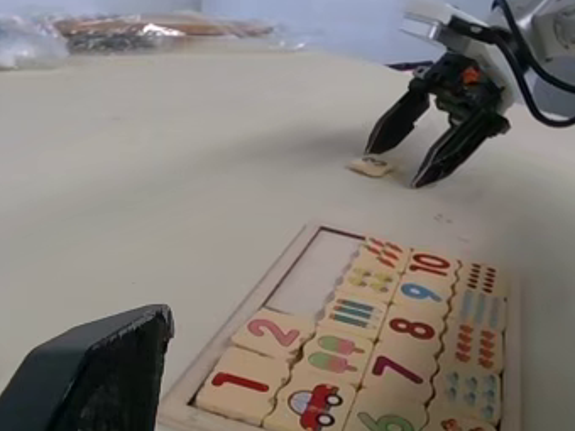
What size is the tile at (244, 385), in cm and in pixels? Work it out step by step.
True size ≈ 2.7 cm
Edges: (210, 376), (275, 394)
Size in pixels = √((275 − 210)² + (394 − 376)²) = 67 px
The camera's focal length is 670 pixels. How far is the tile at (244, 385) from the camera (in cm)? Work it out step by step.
Distance from the camera = focal length × true size ÷ size in pixels = 670 × 2.7 ÷ 67 = 27.0 cm
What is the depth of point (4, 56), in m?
0.634
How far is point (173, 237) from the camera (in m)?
0.375
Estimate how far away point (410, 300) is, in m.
0.341
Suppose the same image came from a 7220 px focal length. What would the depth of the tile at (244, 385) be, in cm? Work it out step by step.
Distance from the camera = focal length × true size ÷ size in pixels = 7220 × 2.7 ÷ 67 = 291.0 cm
